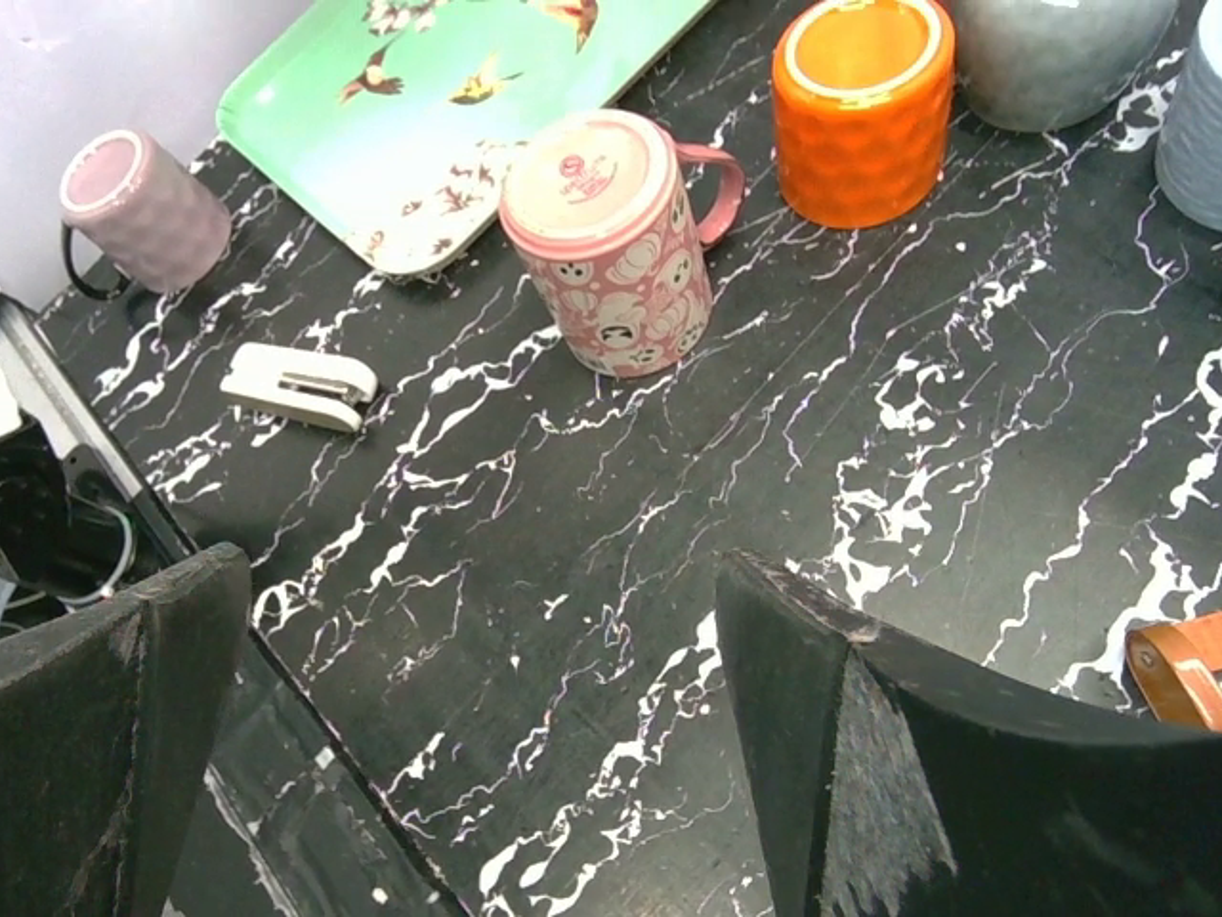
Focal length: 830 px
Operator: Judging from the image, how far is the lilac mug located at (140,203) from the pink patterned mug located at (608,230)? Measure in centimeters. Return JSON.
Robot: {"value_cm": 37.1}
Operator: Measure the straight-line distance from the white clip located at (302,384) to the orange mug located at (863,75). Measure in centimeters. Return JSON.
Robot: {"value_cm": 35.2}
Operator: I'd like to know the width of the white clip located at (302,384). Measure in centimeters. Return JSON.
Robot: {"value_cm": 4.3}
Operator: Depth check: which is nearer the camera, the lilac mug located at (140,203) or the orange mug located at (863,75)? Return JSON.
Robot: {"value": "orange mug"}
